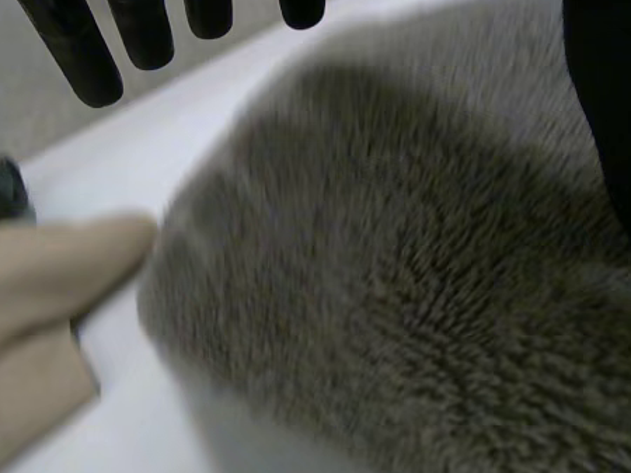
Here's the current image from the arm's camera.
Input: does the spot at column 125, row 418 sit closer to the lens than the spot at column 31, row 155 does
Format: JSON
Output: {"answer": true}
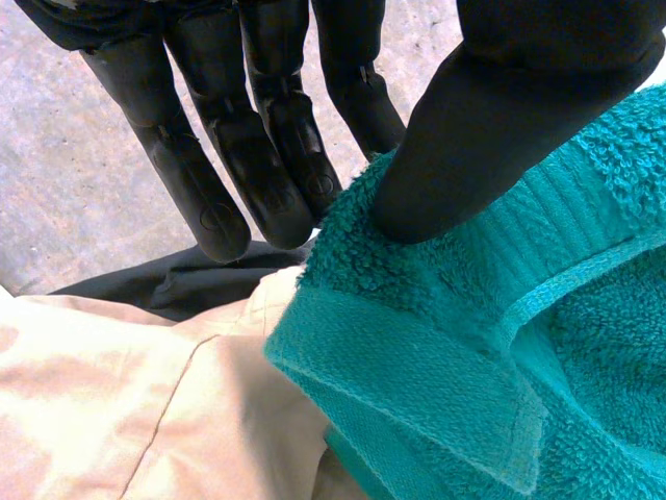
Input: does the spot at column 151, row 432 sit closer to the lens than the spot at column 124, row 250 does
Format: JSON
Output: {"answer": true}
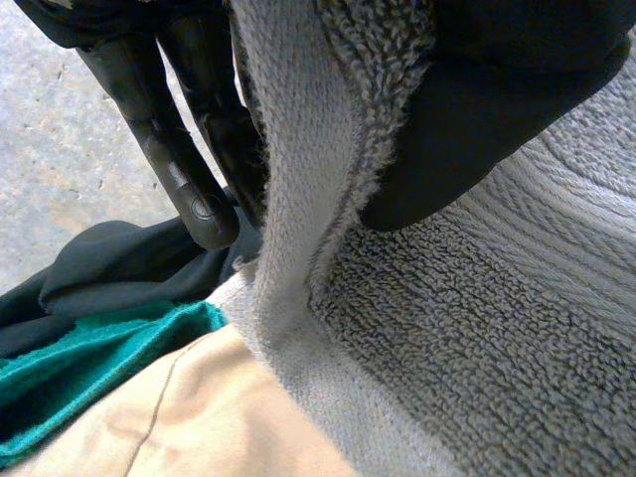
Input: does the spot at column 120, row 323 sit closer to the lens than the spot at column 108, row 106 does
Format: JSON
Output: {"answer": true}
